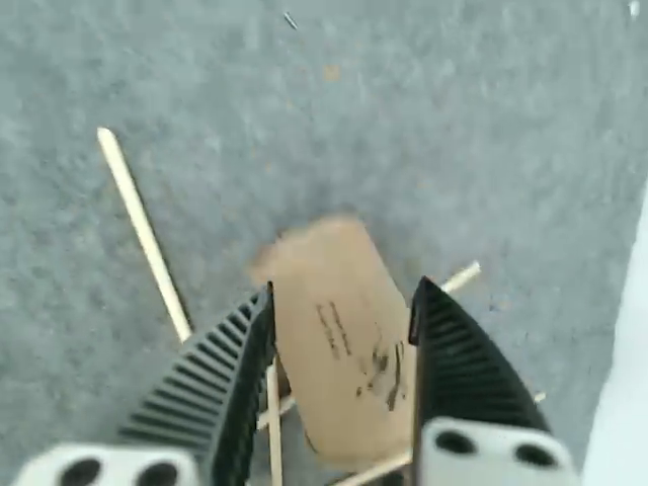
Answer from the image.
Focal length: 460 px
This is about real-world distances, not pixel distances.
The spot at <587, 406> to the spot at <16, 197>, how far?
roughly 0.392 m
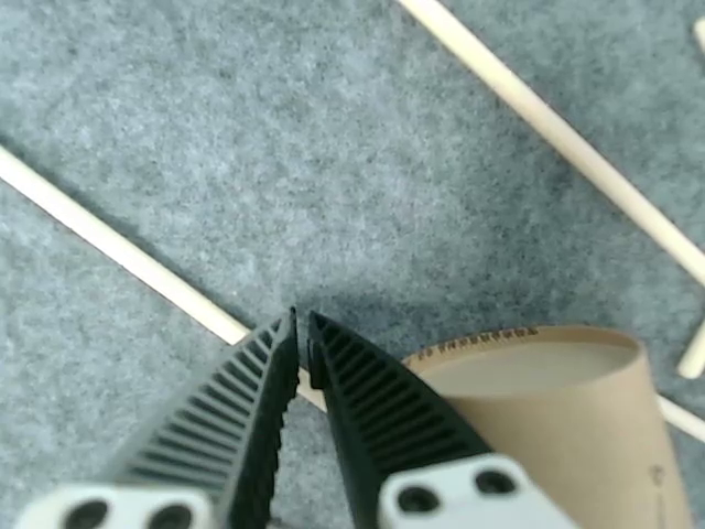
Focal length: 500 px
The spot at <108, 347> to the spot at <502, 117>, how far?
roughly 0.113 m
